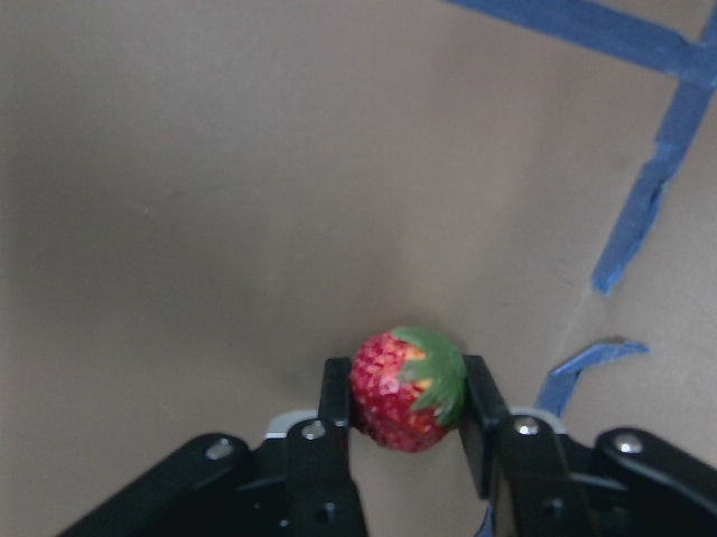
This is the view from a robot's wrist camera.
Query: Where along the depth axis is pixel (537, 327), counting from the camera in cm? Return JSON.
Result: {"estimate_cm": 14.9}
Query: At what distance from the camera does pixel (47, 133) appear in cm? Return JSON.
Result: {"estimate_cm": 12.7}
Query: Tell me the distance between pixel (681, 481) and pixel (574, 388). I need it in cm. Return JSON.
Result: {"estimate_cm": 6.2}
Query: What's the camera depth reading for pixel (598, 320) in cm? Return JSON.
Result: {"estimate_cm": 14.9}
